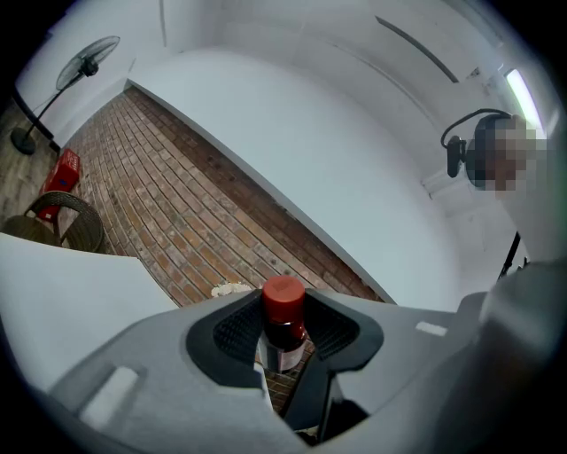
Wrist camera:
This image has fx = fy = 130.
**Find a bottle and give the pixel.**
<283, 326>

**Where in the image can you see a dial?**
I can't spot any dial.

**Next, the distance between pixel <205, 183> and pixel <392, 236>.**
Around 113.4 cm.

**does the camera sit more than 100 cm from pixel <232, 227>
True or false?**
False

